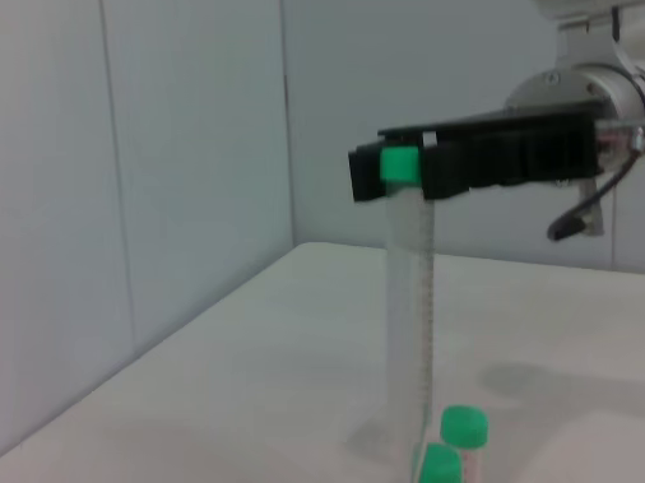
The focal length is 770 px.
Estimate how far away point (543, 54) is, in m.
0.864
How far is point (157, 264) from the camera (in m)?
0.734
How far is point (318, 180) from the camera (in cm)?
100.9
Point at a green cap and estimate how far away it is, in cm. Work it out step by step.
Pixel: (464, 425)
Opposite edges: (441, 427), (487, 427)
Span in the image = 487 - 441 = 46 px
Actual span ≈ 2.0 cm
Distance = focal length * actual span / span in the image = 770 * 2.0 / 46 = 33.5 cm
